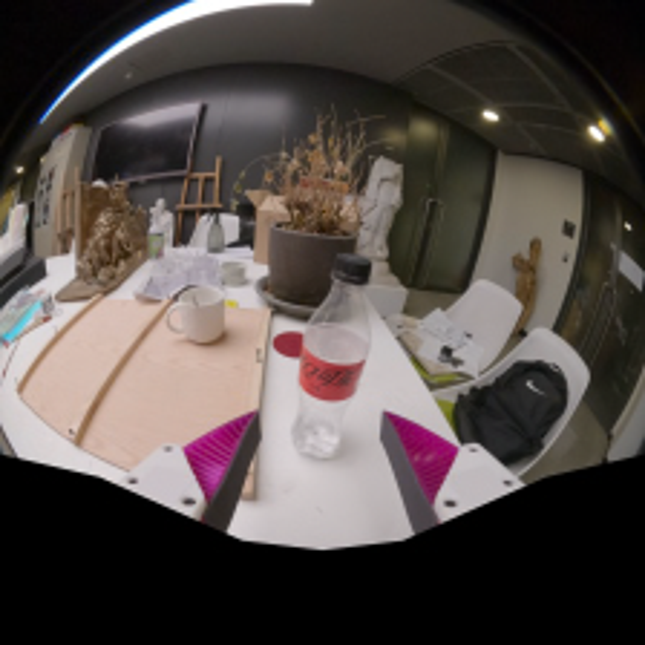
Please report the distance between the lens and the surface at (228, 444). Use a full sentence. Measured from the camera, the surface at (228, 444) is 10.7 centimetres away.
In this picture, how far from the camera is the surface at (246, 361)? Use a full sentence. The surface at (246, 361) has a depth from the camera of 42.6 centimetres.
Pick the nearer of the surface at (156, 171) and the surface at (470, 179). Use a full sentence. Measured from the camera, the closer of the surface at (156, 171) and the surface at (470, 179) is the surface at (156, 171).
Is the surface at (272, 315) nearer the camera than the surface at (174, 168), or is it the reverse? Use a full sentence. Of the two, the surface at (272, 315) and the surface at (174, 168), the one nearest the camera is the surface at (272, 315).
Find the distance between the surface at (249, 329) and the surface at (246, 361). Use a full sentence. The surface at (249, 329) and the surface at (246, 361) sit about 10.9 centimetres from each other.
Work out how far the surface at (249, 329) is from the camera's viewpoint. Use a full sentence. Relative to the camera, the surface at (249, 329) sits at a depth of 51.9 centimetres.
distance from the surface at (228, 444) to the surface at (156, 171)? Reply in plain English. Straight-line distance, the surface at (228, 444) to the surface at (156, 171): 287.1 centimetres.
